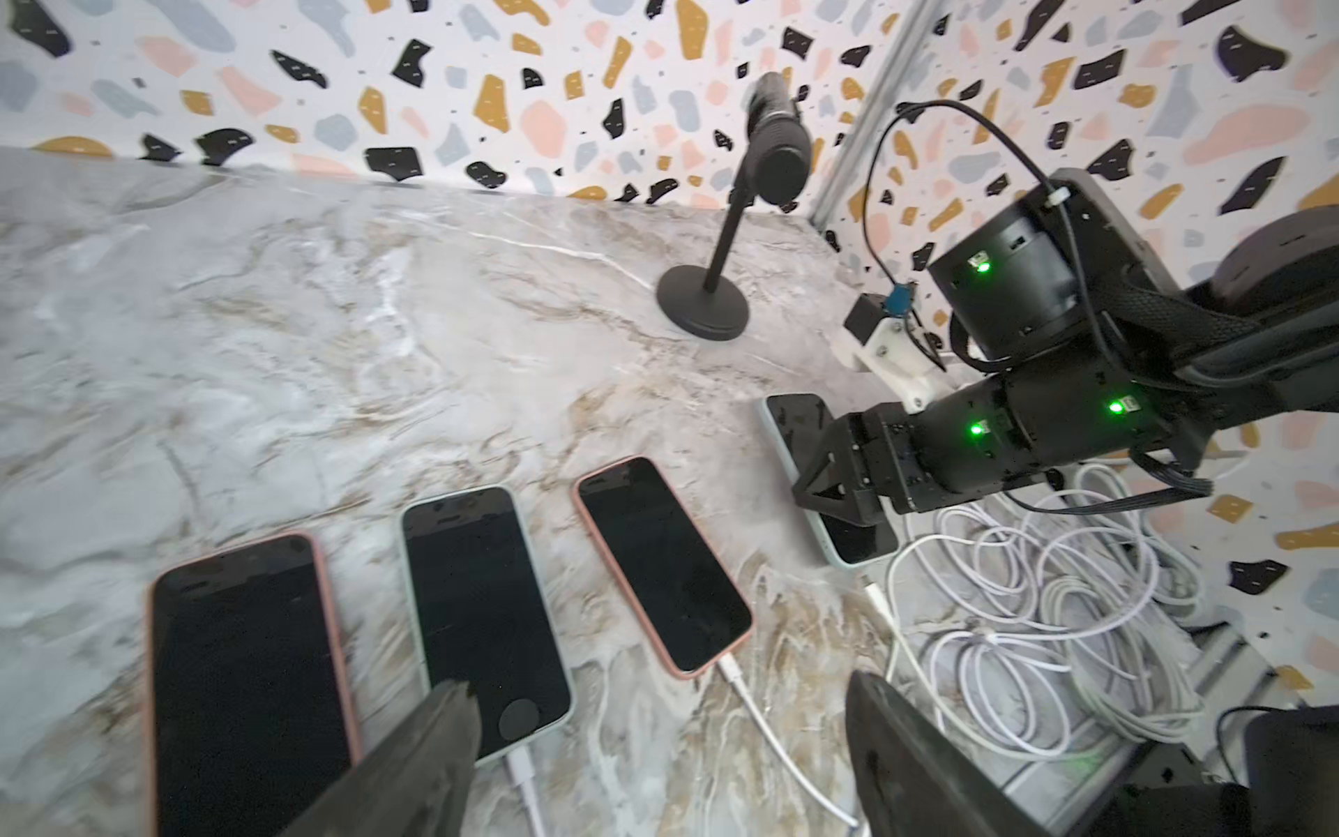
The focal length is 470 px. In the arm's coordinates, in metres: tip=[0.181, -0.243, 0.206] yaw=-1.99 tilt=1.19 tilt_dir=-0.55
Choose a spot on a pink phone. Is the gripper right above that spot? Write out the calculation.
Pink phone: at (663, 563)
Going straight down, the gripper lands at: (540, 795)
Error right in the picture ≈ 0.062 m
Error up in the picture ≈ 0.124 m
Picture right, in the arm's axes = (cos(yaw), sin(yaw)) = (cos(-1.99), sin(-1.99)) = (-0.407, -0.913)
Picture up, in the arm's axes = (-sin(yaw), cos(yaw)) = (0.913, -0.407)
Move = error right × picture right + error up × picture up = 0.062 × (-0.407, -0.913) + 0.124 × (0.913, -0.407) = (0.088, -0.107) m
New position = tip + move = (0.181, -0.243) + (0.088, -0.107) = (0.269, -0.350) m
Length of the move = √(0.088² + (-0.107)²) = 0.139 m
Lined up (within 0.02 m)? 0.139 ≥ 0.02, so no
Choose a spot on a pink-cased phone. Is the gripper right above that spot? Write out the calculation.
Pink-cased phone: at (247, 690)
Going straight down, the gripper lands at: (540, 795)
Error right in the picture ≈ -0.146 m
Error up in the picture ≈ 0.035 m
Picture right, in the arm's axes = (cos(yaw), sin(yaw)) = (cos(-1.99), sin(-1.99)) = (-0.407, -0.913)
Picture up, in the arm's axes = (-sin(yaw), cos(yaw)) = (0.913, -0.407)
Move = error right × picture right + error up × picture up = -0.146 × (-0.407, -0.913) + 0.035 × (0.913, -0.407) = (0.091, 0.119) m
New position = tip + move = (0.181, -0.243) + (0.091, 0.119) = (0.272, -0.124) m
Length of the move = √(0.091² + 0.119²) = 0.150 m
Lined up (within 0.02 m)? 0.150 ≥ 0.02, so no
